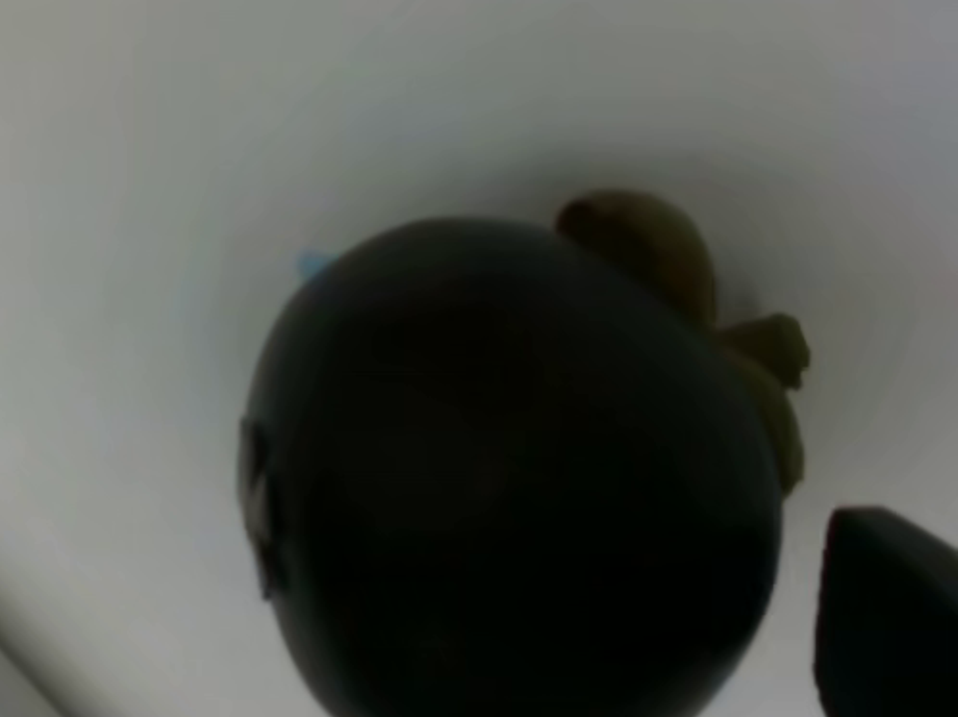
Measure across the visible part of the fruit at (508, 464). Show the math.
Real size: about 6.7 cm
Opposite edges: (239, 464), (801, 464)
Apparent size = 801 - 239 = 562 px
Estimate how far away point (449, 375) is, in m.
0.114
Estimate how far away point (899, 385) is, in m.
0.157
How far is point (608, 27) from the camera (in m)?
0.155
